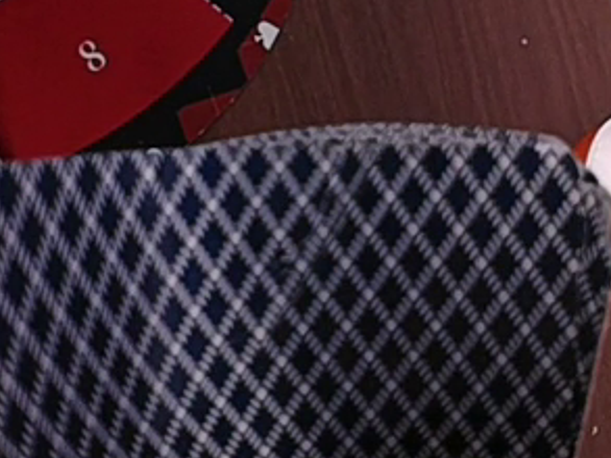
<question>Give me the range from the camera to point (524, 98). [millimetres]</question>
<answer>444 mm.</answer>
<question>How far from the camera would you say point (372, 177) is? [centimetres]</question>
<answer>6.1 cm.</answer>
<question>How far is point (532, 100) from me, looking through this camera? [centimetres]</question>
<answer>44.9 cm.</answer>
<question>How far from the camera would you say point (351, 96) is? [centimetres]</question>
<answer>37.0 cm.</answer>
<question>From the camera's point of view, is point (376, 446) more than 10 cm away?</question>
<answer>No.</answer>
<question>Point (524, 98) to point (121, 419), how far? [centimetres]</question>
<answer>42.9 cm.</answer>
